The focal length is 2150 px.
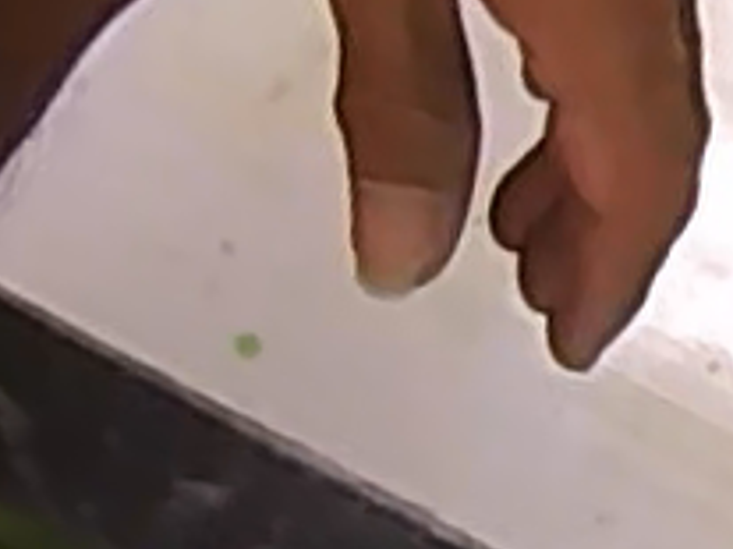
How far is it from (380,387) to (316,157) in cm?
9.2

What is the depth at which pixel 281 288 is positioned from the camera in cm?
74.3

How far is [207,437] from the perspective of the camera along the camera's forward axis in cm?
71.6

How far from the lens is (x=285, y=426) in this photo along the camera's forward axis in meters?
0.721

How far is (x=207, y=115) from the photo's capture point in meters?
0.777

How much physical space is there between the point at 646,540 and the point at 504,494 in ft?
0.161

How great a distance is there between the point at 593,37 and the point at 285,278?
422 mm

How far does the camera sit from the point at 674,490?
705mm

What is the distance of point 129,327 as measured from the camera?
0.735 meters

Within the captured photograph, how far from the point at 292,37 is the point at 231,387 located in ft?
0.464

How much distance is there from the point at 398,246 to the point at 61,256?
41.1 centimetres

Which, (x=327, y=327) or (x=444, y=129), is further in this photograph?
(x=327, y=327)

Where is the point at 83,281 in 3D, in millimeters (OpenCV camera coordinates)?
(-95, 3, 742)

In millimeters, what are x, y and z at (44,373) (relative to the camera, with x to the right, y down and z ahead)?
(-107, 33, 728)

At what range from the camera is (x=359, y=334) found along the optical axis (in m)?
0.736

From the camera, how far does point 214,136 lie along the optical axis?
77.2cm

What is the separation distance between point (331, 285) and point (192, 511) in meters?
0.092

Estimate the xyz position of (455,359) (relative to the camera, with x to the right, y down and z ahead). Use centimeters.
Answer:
(3.0, 2.9, 73.0)

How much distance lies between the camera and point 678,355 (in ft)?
2.381
